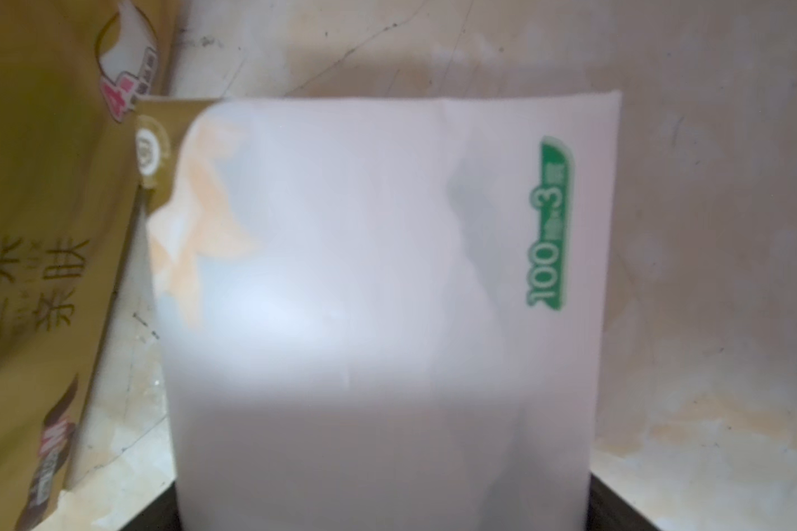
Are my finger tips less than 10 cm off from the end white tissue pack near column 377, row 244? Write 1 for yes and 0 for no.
1

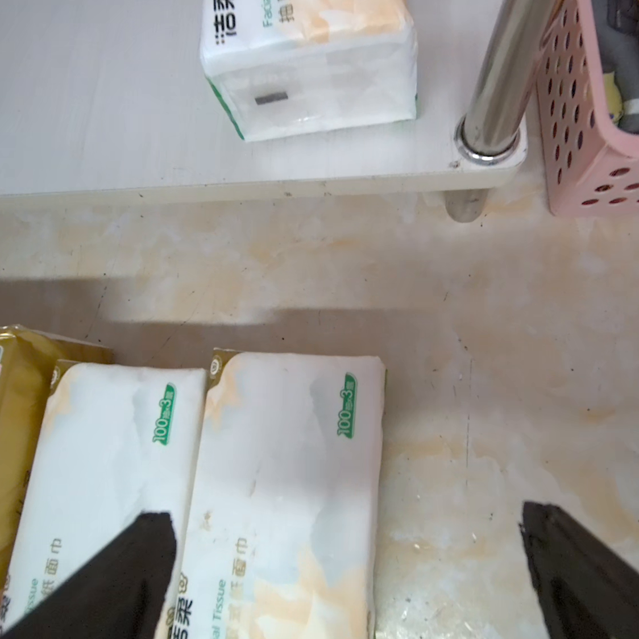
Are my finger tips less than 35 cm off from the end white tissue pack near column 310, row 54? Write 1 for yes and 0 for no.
1

